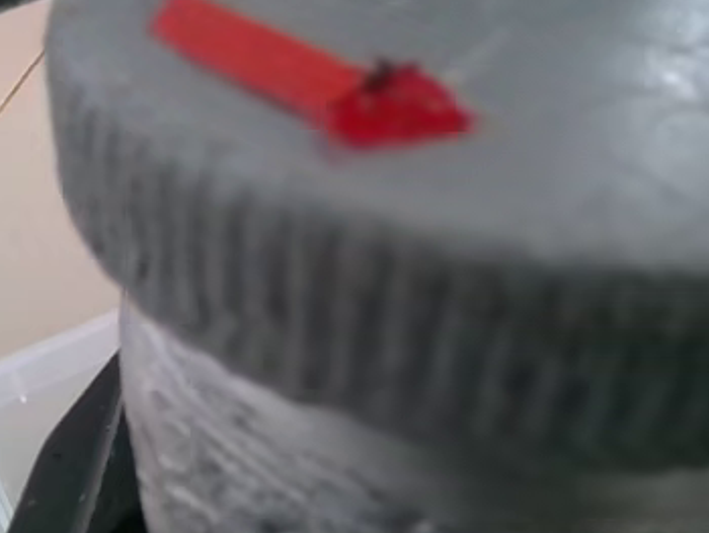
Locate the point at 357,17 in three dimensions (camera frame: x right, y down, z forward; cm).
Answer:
(0.0, -1.9, 5.9)

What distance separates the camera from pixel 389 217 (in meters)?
0.045

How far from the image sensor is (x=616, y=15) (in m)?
0.061

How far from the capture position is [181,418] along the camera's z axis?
0.061 metres

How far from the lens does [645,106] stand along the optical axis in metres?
0.053

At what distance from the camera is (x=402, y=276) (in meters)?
0.045

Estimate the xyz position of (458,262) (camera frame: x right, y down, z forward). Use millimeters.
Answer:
(6, 0, 44)

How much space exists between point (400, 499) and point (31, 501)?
32 millimetres

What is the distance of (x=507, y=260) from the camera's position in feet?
0.144

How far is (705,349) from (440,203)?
17mm

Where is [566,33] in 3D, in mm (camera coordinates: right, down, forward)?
(16, -17, 59)

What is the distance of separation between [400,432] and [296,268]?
1.3 cm

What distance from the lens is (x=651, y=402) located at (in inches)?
1.87

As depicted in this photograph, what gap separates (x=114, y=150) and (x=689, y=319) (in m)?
0.036

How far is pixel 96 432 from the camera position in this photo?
2.82 inches

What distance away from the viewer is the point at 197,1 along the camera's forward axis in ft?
0.196
